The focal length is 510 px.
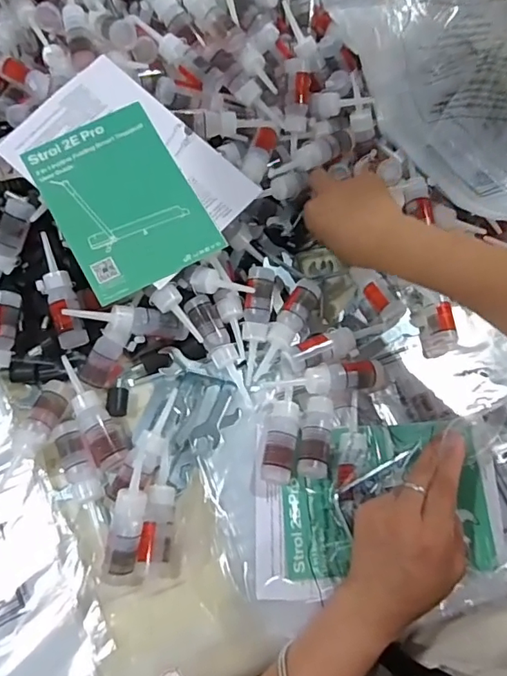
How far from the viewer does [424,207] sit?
526 millimetres

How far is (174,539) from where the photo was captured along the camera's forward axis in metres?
0.421

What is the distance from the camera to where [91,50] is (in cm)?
52.3

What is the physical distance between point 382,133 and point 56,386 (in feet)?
1.443

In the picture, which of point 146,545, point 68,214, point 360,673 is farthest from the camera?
point 68,214

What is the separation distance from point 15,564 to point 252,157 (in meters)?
0.426

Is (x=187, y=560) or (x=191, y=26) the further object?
(x=191, y=26)

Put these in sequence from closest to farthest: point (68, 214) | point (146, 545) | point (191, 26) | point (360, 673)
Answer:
point (360, 673) → point (146, 545) → point (68, 214) → point (191, 26)

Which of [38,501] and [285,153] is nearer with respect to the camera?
[38,501]

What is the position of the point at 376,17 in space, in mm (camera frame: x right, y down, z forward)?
(138, -359, 567)

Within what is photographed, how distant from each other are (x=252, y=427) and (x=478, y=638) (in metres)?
0.318

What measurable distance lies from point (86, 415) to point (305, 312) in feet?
0.716

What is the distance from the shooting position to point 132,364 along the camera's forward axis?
496 mm

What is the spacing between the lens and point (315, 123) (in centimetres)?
55.8

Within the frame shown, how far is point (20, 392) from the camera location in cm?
47.7

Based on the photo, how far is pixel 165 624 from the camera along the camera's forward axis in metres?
0.403

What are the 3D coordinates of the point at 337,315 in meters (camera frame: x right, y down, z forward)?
(0.088, -0.024, 0.529)

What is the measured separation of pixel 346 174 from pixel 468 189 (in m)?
0.127

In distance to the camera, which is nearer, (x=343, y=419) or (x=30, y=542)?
(x=30, y=542)

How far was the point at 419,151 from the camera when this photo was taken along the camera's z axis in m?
0.551

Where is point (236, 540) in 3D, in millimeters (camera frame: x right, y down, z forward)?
(-15, 170, 424)

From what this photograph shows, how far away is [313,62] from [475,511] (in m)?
0.488

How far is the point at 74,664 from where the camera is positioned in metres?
0.383
